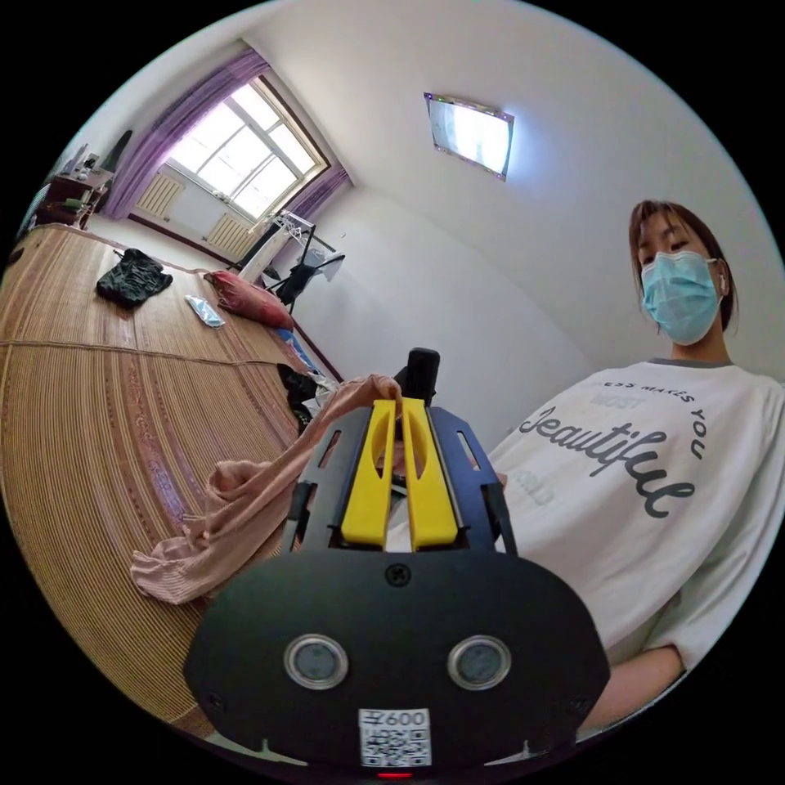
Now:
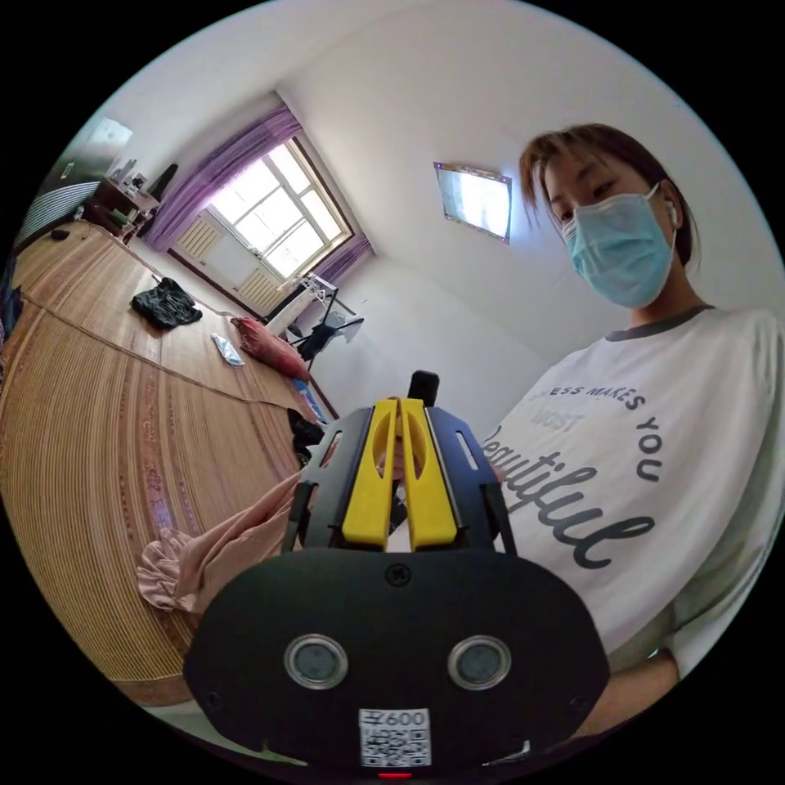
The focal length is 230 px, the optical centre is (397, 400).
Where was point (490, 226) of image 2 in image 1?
[485, 161]
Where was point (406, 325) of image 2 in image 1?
[391, 260]
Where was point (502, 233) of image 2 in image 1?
[498, 169]
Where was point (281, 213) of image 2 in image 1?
[248, 152]
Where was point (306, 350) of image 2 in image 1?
[285, 293]
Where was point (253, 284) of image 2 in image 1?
[222, 231]
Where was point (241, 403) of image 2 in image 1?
[229, 367]
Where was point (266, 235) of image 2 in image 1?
[233, 177]
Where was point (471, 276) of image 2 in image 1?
[461, 210]
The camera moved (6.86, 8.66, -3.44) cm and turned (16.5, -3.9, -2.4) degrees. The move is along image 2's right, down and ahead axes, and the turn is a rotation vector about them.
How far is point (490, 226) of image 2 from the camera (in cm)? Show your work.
In image 1: (485, 161)
Lens distortion: too large to triangulate
Depth ≈ 218.5 cm
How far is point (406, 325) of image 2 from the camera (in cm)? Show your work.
In image 1: (391, 260)
Lens distortion: too large to triangulate
Depth ≈ 464.6 cm
